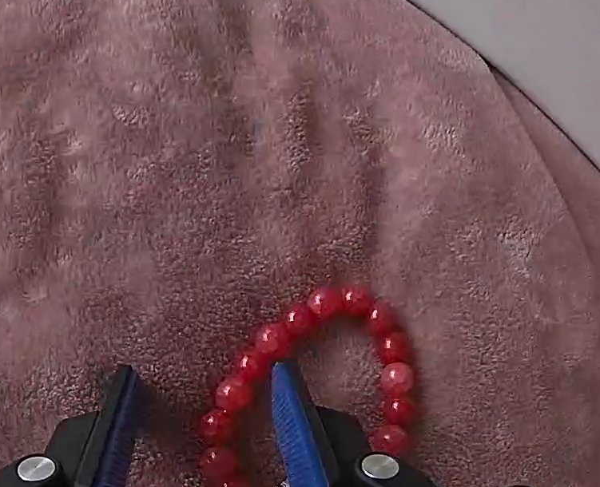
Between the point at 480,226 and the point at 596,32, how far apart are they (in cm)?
9.2

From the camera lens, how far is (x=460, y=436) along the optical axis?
0.144 m

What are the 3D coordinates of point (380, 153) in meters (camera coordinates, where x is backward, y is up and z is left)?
(-0.171, 0.032, -0.029)

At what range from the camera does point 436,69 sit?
0.191m

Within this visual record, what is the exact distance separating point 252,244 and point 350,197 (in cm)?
3.7

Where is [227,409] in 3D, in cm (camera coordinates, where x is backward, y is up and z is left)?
(-12.7, -4.5, 1.9)

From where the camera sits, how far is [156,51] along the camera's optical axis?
156 millimetres

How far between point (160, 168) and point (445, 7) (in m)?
0.149

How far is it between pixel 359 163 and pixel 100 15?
10.8cm

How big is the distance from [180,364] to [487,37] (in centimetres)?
18.5

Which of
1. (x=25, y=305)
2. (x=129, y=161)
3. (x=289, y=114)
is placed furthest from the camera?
(x=289, y=114)

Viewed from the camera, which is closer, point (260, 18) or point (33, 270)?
point (33, 270)

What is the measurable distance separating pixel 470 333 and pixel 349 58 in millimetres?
111

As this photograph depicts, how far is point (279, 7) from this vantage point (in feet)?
0.594

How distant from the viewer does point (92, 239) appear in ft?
0.435

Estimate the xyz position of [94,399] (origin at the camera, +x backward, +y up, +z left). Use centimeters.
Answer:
(-11.8, -4.2, 5.4)

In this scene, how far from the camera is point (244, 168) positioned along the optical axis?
153 millimetres

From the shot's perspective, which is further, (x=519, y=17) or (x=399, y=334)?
(x=519, y=17)

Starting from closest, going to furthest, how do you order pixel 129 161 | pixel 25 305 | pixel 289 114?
1. pixel 25 305
2. pixel 129 161
3. pixel 289 114

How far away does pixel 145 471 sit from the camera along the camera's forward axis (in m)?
0.116

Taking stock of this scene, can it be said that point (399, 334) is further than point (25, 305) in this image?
Yes

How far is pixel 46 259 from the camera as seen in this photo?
126 millimetres

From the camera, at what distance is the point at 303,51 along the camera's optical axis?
0.178 meters
